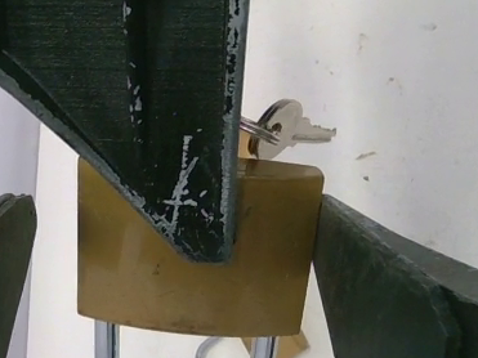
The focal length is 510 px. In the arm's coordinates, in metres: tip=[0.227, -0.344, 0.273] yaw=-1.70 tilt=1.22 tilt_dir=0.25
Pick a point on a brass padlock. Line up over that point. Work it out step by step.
Brass padlock: at (137, 283)
Going straight down, the gripper lands at: (168, 205)
Error right in the image ~ 0.000 m
Error up in the image ~ -0.022 m
Image right, in the arm's axes = (cos(yaw), sin(yaw)) = (cos(-1.70), sin(-1.70)) = (-0.129, -0.992)
Image up, in the arm's axes = (-sin(yaw), cos(yaw)) = (0.992, -0.129)
Move = error right * image right + error up * image up = 0.000 * (-0.129, -0.992) + (-0.022) * (0.992, -0.129) = (-0.022, 0.003) m
Target = tip + move = (0.227, -0.344) + (-0.022, 0.003) = (0.205, -0.341) m
Distance to move = sqrt((-0.022)**2 + 0.003**2) = 0.022 m
Lined up before moving (within 0.02 m)? 0.022 >= 0.02, so no
